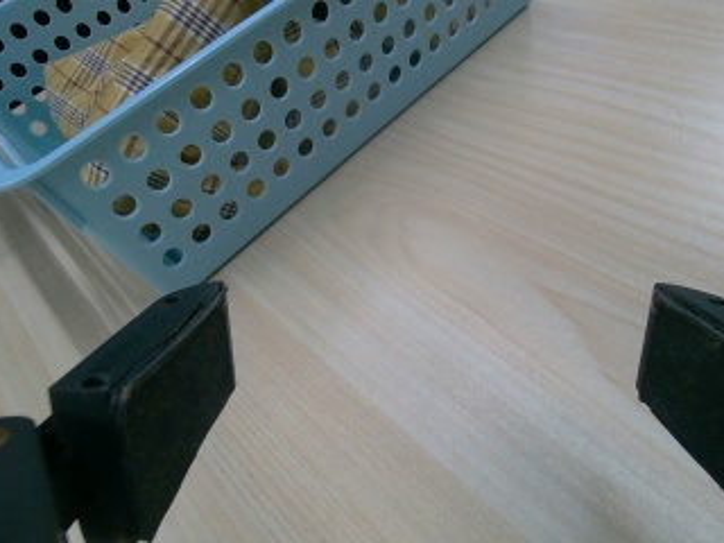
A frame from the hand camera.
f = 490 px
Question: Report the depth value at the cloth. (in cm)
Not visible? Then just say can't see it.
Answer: Approx. 18.5 cm

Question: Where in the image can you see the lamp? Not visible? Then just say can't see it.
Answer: can't see it

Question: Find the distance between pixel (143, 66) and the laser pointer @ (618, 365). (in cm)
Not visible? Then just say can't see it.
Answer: can't see it

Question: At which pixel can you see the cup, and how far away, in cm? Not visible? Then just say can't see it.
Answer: can't see it

